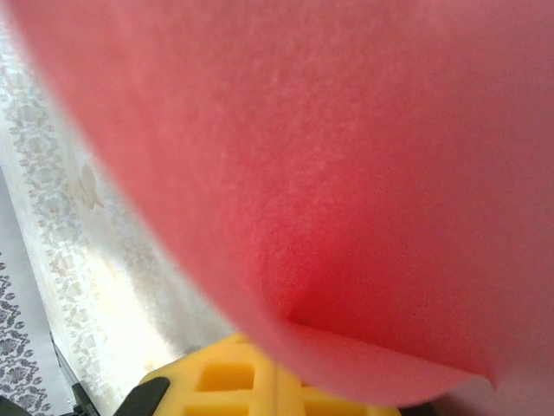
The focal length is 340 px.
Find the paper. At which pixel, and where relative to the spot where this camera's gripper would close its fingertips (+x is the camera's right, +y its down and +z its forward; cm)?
(346, 173), offset (1.4, -4.3, -2.1)

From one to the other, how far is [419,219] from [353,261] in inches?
0.68

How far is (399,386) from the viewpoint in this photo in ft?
0.20

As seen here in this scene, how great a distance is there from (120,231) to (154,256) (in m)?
0.04

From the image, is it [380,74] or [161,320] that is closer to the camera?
[380,74]

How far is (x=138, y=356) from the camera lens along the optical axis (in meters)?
0.22

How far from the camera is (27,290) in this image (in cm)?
63.9

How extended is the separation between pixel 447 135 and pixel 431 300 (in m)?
0.03

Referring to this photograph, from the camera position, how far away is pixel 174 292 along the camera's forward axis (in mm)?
147

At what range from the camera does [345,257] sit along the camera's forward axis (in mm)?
77

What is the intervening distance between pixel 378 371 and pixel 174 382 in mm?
39

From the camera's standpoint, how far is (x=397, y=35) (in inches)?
2.33

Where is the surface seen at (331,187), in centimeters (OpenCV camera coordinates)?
(1.2, -0.5, 7.5)

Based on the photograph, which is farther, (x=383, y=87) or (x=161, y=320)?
(x=161, y=320)

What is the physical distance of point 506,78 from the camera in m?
0.05

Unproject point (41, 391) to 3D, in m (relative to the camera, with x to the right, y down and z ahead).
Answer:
(-0.464, 0.353, 0.662)

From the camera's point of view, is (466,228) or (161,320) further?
(161,320)

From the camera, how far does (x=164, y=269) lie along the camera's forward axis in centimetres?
14.9
